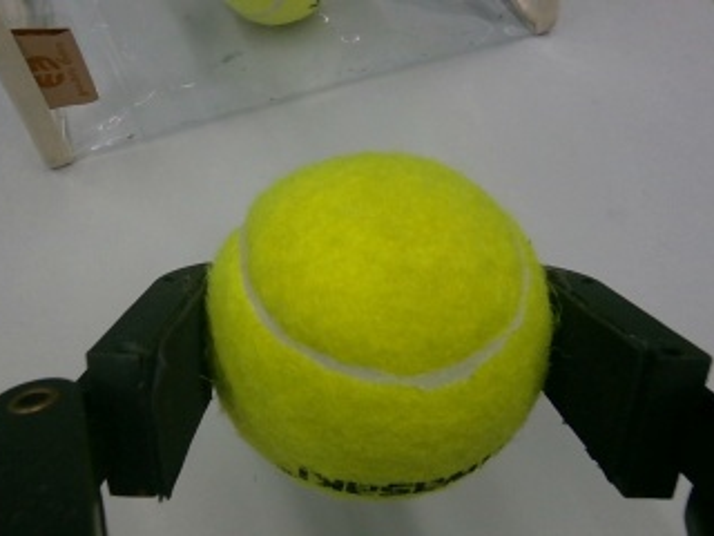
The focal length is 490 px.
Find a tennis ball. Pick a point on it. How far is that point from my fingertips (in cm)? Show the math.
Where the fingertips would meet: at (369, 304), depth ≈ 11.2 cm
Tennis ball: at (380, 316), depth ≈ 5.6 cm
Ahead = object depth − fingertip depth = 5.6 − 11.2 = -5.6 cm
Right of the fingertips ≈ -0.3 cm
Down from the fingertips ≈ -0.3 cm
Straight-line distance = √(ahead² + right² + down²) = √((-5.6)² + (-0.3)² + (-0.3)²) = 5.6 cm
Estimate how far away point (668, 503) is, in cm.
15.1
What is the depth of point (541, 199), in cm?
20.3
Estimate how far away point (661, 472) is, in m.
0.068
